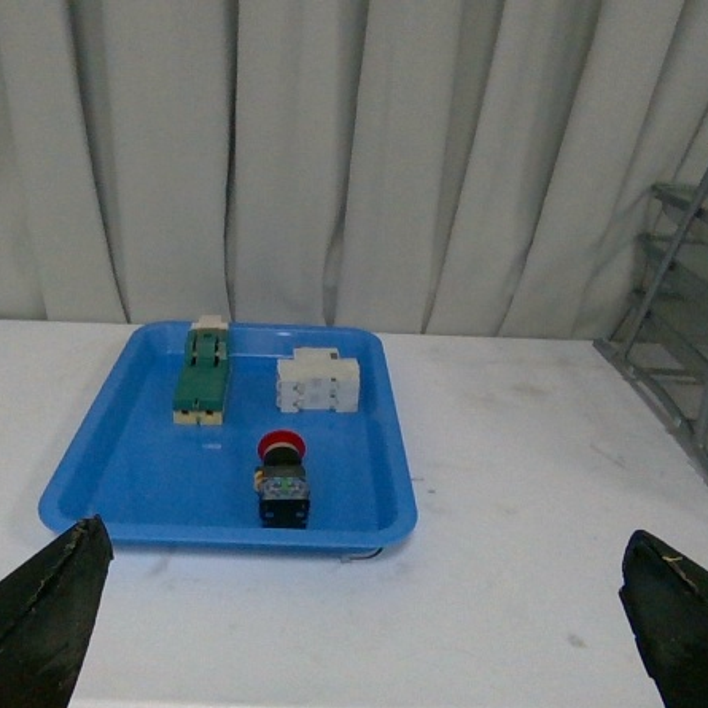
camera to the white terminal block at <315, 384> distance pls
22.9 inches

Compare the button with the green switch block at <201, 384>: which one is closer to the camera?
the button

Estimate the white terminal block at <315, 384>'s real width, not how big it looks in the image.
2.9 inches

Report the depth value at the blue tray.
19.9 inches

